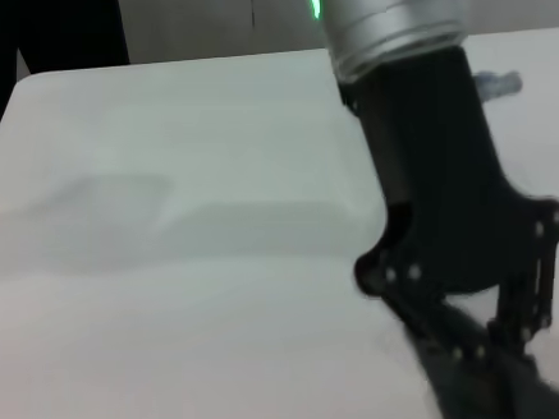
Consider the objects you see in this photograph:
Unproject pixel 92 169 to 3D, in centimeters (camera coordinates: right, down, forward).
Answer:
(-13.9, -3.0, 57.5)

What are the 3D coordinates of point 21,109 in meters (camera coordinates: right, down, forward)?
(-0.220, -0.086, 0.658)

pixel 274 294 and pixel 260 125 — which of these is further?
pixel 260 125

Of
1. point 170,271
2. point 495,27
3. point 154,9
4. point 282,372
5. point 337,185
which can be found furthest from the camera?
point 154,9

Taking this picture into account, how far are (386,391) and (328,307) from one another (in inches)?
2.67

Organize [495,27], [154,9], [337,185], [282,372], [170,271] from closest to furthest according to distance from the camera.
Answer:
1. [282,372]
2. [170,271]
3. [337,185]
4. [495,27]
5. [154,9]

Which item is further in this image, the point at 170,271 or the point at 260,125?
the point at 260,125

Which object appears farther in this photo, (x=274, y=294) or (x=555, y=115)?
(x=555, y=115)

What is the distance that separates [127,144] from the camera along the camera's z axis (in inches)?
23.74

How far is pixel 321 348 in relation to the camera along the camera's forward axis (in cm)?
41.3

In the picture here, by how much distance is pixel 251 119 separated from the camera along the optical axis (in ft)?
2.08

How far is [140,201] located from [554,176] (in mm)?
290

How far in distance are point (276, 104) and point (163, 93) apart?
4.09 inches

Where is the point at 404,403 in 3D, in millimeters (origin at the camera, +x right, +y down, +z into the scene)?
(61, 94, 382)

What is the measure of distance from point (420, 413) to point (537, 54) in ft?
1.49

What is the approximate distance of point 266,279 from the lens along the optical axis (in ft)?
1.52

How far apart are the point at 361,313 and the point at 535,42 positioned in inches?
16.82

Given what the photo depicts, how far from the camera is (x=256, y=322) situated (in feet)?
1.42

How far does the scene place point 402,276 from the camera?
28.8cm

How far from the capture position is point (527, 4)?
49.57 inches

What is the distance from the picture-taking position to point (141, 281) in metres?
0.46

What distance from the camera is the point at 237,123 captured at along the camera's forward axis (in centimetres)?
62.8

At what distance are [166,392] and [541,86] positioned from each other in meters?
0.44
